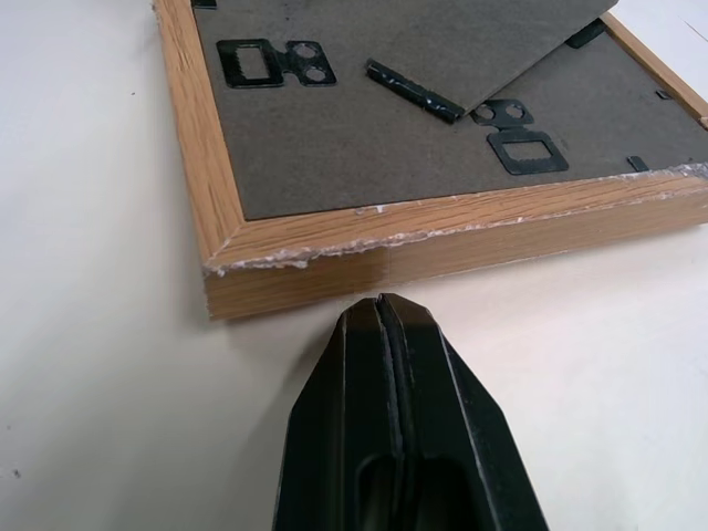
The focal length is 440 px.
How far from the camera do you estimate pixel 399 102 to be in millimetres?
118

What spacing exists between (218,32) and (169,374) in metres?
0.092

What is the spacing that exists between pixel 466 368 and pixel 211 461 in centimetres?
5.1

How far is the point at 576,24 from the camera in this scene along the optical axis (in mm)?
169

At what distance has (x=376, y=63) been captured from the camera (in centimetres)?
12.2

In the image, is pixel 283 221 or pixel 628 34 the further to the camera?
pixel 628 34

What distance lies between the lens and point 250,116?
102 millimetres

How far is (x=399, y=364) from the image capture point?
68 mm

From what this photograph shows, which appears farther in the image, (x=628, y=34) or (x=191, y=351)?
(x=628, y=34)

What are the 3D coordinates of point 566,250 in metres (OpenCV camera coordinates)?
(0.064, -0.004, 0.126)

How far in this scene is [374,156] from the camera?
4.01 inches

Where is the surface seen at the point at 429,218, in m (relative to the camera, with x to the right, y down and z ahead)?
(0.017, -0.010, 0.092)

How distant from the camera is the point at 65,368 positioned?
0.087 metres

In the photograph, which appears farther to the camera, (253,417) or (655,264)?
(655,264)

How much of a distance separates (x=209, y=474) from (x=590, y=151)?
12.6 cm

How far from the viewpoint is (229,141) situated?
0.095m

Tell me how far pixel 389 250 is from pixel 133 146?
85mm

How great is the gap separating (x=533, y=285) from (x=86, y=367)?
0.112 metres

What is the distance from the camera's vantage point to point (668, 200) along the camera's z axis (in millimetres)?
124

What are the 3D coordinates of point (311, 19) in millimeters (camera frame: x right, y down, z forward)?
(-11, -75, 133)
